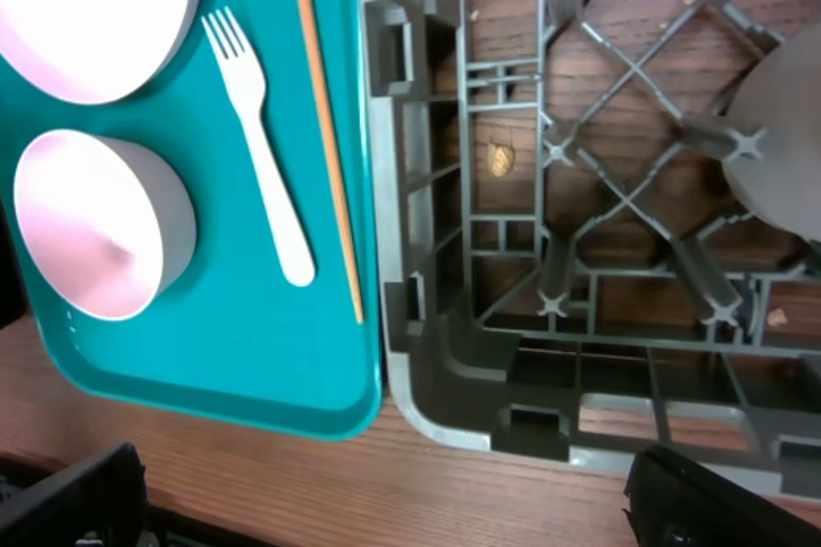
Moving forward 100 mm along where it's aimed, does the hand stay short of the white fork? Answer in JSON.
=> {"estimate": true}
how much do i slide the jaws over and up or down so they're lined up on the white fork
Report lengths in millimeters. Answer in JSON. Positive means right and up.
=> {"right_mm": -89, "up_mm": 73}
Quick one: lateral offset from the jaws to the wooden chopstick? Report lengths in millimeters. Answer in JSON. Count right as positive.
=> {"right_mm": -23}
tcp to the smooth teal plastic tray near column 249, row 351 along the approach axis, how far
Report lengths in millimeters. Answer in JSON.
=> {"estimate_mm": 238}
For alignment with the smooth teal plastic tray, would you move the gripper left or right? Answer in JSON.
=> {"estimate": "left"}
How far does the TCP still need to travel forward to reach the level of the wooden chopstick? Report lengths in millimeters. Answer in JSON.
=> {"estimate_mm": 210}
